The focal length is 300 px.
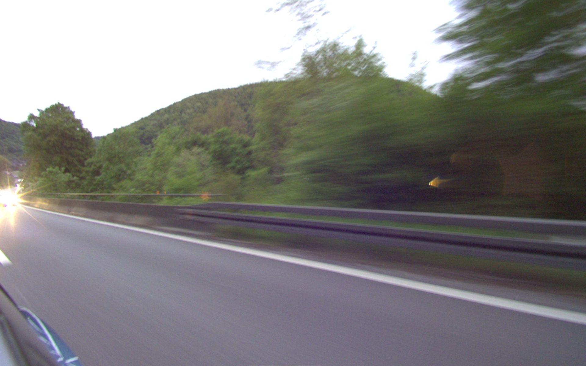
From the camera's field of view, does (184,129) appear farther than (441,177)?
Yes

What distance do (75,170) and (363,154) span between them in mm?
63712

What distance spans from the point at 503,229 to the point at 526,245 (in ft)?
3.51

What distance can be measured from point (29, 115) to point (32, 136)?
6072 mm

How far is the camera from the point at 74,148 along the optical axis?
65120mm

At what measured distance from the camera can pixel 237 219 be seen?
307 inches

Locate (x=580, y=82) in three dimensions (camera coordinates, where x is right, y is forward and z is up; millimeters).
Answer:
(6826, 7106, 2252)

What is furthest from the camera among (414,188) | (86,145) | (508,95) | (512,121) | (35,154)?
(86,145)

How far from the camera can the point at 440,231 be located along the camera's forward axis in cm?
557

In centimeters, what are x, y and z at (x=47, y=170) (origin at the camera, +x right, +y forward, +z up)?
(-4236, 5353, 202)

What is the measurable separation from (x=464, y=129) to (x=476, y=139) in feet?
1.31

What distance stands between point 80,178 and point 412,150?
64.5 m

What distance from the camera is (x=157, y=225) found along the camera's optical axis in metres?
10.6

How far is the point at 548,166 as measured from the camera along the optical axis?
6704 mm

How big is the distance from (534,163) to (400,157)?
3.77 metres

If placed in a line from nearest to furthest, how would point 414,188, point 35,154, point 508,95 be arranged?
1. point 508,95
2. point 414,188
3. point 35,154

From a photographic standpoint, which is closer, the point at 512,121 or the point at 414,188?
the point at 512,121

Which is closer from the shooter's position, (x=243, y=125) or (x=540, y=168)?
(x=540, y=168)

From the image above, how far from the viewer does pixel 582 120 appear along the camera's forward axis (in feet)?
20.8

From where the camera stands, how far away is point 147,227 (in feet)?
35.7

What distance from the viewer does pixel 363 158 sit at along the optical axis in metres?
8.99

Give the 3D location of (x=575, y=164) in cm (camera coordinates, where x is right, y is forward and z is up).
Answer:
(645, 685, 38)

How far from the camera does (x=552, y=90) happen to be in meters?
8.04
